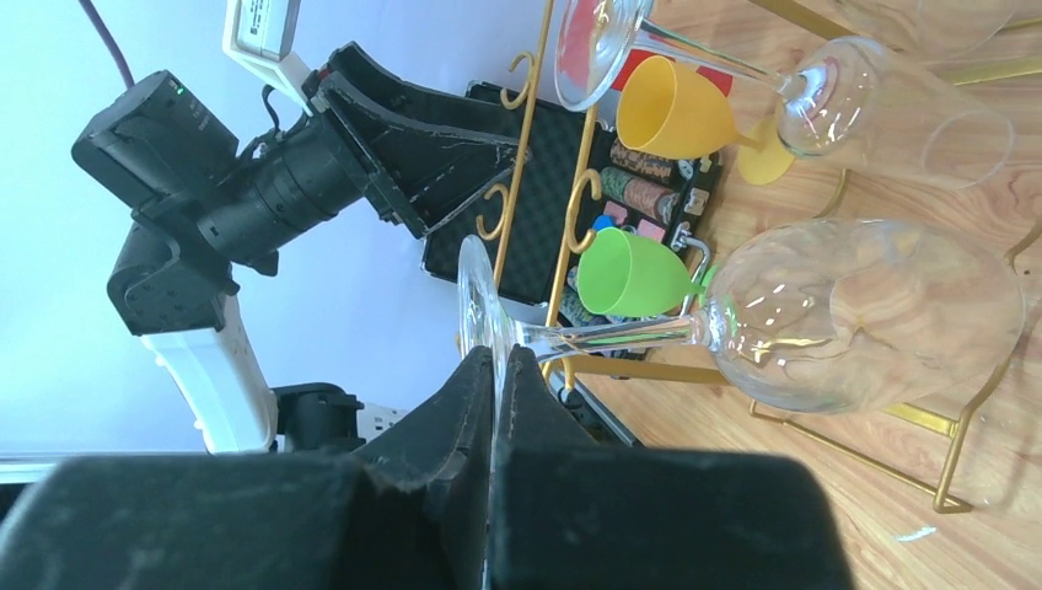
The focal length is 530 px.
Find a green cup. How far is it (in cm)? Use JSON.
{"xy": [634, 277], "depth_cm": 46.4}
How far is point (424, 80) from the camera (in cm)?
75.8
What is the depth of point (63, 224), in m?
0.662
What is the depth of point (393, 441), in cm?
8.0
